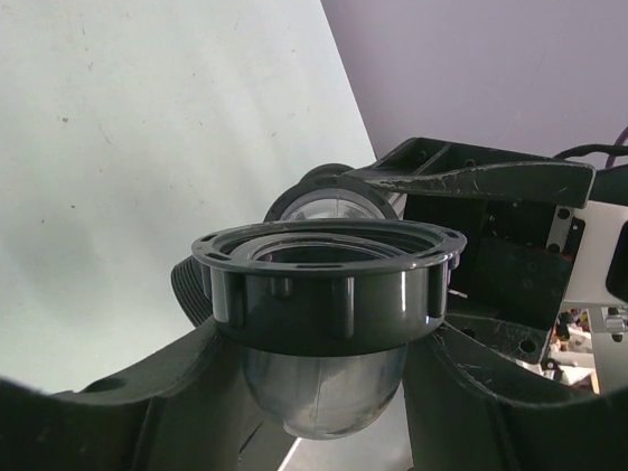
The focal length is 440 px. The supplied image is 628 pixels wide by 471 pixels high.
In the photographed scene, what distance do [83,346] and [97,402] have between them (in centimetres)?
32.2

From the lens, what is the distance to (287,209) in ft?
0.751

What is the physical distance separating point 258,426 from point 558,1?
721 millimetres

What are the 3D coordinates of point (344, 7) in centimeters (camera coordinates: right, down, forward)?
(5.4, -40.7, 77.9)

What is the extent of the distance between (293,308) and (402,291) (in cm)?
2.5

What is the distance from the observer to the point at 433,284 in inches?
4.19

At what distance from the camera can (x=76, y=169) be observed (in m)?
0.360

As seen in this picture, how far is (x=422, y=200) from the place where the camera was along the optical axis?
0.267 metres

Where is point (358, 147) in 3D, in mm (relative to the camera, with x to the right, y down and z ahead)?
(80, -156, 771)

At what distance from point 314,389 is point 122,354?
1.015 ft

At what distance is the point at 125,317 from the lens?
14.77 inches

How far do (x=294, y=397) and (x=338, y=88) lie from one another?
0.700m

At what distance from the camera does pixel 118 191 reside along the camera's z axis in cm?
38.7

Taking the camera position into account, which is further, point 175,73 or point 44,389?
point 175,73

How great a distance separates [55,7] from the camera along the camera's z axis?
1.201ft

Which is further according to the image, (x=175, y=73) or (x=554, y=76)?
(x=554, y=76)

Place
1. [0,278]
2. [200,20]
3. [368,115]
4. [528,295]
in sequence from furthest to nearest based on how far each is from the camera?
[368,115] → [200,20] → [0,278] → [528,295]

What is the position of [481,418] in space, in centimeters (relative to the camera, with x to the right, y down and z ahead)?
(2.7, 2.9, 6.8)

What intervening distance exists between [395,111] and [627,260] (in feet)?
2.148

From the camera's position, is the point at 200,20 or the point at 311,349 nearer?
the point at 311,349

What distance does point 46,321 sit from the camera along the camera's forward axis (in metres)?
0.325

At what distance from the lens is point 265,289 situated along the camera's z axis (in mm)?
99

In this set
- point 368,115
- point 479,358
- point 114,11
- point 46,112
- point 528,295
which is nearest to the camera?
point 479,358
